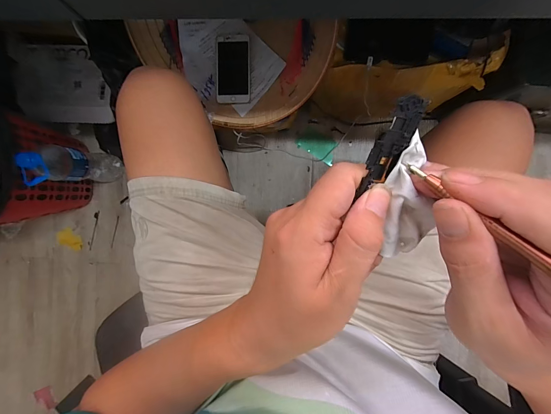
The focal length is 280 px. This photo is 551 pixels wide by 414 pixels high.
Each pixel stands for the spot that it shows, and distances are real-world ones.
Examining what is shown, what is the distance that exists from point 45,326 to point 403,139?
120.3 centimetres

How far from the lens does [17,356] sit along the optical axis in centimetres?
92.1

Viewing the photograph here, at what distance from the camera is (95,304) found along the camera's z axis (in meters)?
0.916

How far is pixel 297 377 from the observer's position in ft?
0.876

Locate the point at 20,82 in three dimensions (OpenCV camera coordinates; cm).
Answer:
(-70.8, -34.3, 78.0)

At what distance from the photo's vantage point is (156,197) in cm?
35.8

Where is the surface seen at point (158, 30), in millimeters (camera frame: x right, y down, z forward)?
(-245, -371, 590)

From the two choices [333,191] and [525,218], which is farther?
[333,191]

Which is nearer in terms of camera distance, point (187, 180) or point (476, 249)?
point (476, 249)

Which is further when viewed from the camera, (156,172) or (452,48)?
(452,48)

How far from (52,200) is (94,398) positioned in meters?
0.657

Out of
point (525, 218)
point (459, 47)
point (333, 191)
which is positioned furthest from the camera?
point (459, 47)

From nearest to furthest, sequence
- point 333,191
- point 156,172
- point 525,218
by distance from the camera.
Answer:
point 525,218
point 333,191
point 156,172

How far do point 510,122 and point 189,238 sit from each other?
425 mm

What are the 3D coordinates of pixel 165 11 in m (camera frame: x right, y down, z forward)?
(-0.290, -0.516, 0.743)

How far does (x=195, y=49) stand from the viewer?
0.631 metres

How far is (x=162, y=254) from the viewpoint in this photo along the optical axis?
0.363 meters

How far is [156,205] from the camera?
358 millimetres

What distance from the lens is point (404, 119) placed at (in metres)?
0.145

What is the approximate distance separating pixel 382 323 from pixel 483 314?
0.249 m

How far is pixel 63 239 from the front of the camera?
893 millimetres

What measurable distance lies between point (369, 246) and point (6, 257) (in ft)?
3.881

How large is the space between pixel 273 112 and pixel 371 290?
41.6 cm
